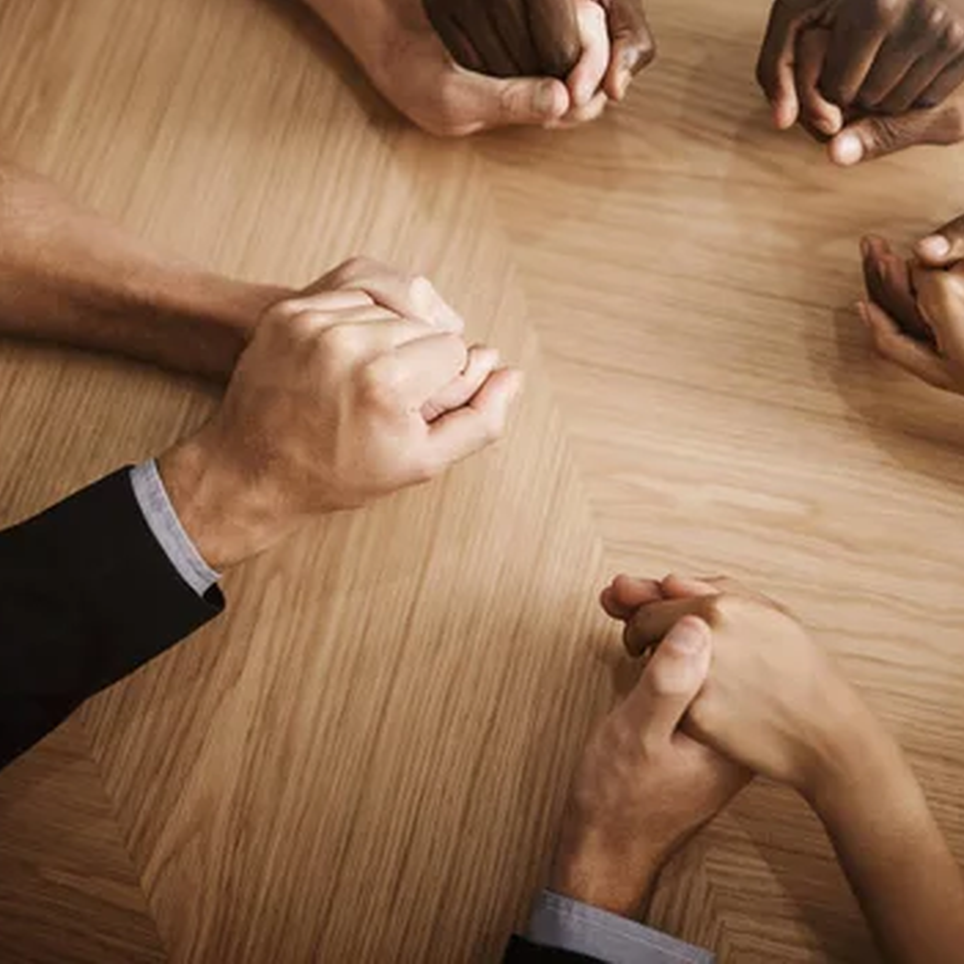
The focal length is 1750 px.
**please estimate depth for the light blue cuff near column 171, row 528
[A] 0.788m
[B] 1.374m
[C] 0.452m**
[A] 0.788m

